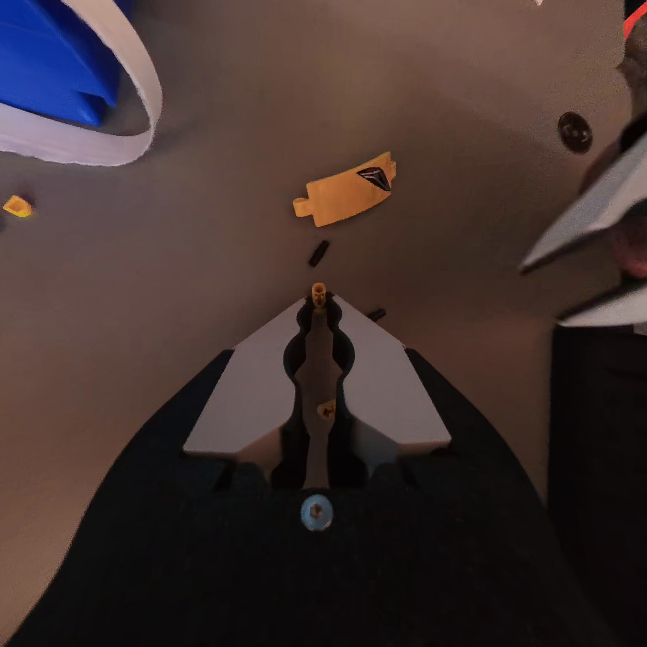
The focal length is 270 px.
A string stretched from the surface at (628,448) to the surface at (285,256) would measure 25.2 centimetres.
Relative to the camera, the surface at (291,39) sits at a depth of 16.7 centimetres.
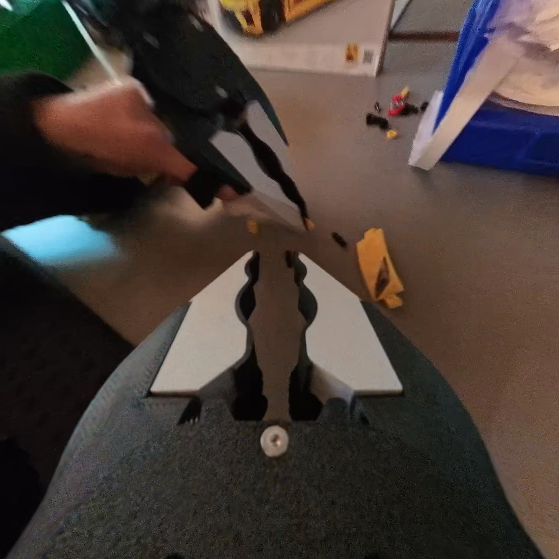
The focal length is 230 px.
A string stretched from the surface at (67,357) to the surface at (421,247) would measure 31.7 centimetres.
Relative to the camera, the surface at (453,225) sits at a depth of 19.7 centimetres.
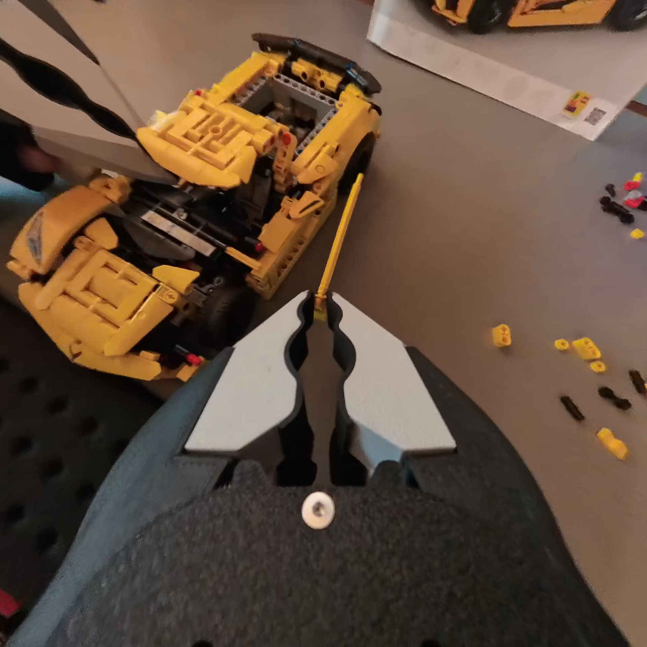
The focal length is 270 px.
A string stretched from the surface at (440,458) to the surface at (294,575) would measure 3.8 centimetres.
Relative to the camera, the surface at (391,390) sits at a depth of 7.9 centimetres.
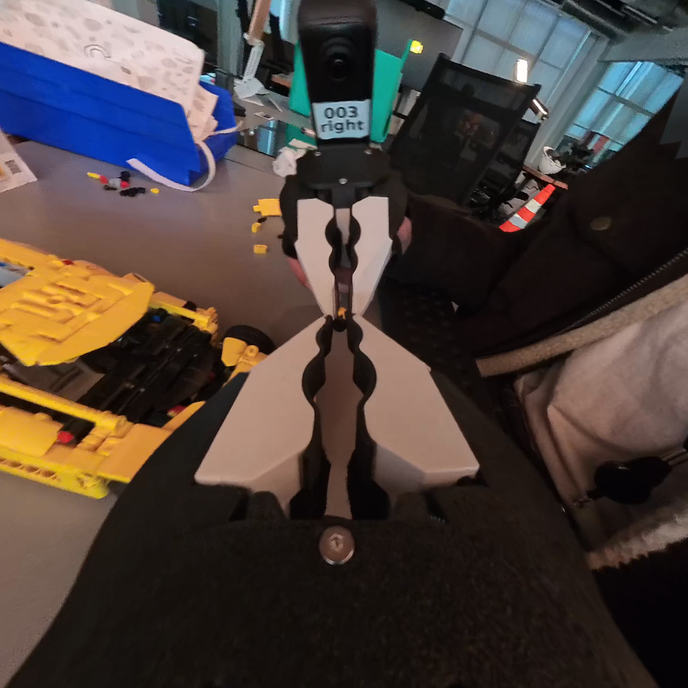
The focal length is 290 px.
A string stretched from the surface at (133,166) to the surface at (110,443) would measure 42.9 centimetres.
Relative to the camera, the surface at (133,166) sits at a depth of 39.4 centimetres.
